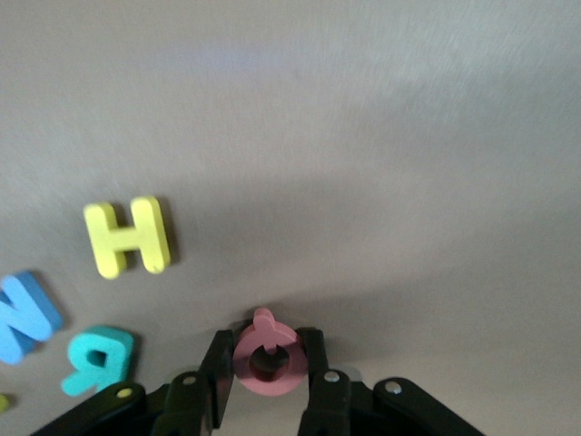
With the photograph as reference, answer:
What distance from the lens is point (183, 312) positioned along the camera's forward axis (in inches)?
6.30

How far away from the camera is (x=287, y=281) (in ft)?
0.509

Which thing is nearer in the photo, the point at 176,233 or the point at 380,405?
the point at 380,405

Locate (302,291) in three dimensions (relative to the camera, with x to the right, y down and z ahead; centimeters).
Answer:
(0.5, 3.2, 15.6)

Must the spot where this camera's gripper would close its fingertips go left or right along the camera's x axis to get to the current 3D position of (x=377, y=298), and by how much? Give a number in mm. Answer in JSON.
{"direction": "right", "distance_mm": 48}

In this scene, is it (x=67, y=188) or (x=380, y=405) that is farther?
(x=67, y=188)

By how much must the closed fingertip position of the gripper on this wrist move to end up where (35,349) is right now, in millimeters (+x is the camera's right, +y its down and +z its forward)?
(-112, 2, 2)

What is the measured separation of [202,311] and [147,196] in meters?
0.056

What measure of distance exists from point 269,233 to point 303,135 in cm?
4.4

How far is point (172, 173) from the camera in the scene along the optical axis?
0.485 ft

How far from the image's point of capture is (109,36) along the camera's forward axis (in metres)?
0.138

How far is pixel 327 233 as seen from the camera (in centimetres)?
15.1

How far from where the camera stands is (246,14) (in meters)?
0.135

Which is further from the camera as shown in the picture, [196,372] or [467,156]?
[467,156]

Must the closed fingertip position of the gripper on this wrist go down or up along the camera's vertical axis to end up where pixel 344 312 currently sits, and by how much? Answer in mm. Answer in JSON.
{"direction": "up", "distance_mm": 18}

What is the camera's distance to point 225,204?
5.89 inches

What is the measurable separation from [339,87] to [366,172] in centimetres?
3.5

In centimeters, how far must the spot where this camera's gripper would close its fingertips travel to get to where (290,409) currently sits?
3.3

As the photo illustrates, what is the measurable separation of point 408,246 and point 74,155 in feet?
0.483

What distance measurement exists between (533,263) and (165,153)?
0.537 feet

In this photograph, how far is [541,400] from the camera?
162mm

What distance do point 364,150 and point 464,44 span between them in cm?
5.5

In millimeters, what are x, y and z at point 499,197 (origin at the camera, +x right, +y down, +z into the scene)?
(86, -9, 145)

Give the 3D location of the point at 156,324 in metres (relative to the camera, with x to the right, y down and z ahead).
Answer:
(-0.063, 0.049, 0.162)

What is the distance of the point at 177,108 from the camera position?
0.468ft
